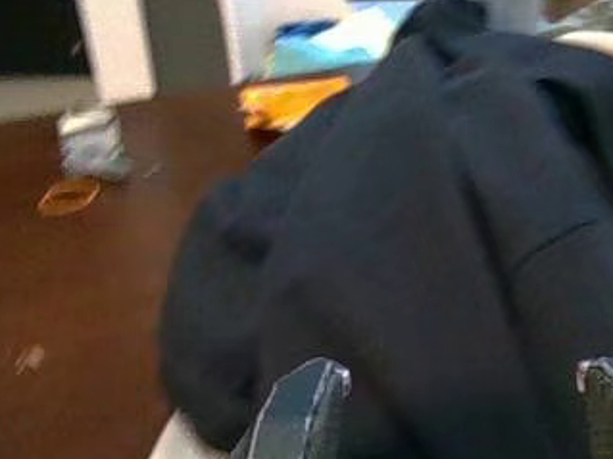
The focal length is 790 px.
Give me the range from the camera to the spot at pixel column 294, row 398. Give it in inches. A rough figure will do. 4 inches
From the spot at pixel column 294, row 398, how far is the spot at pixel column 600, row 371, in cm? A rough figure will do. 4 centimeters
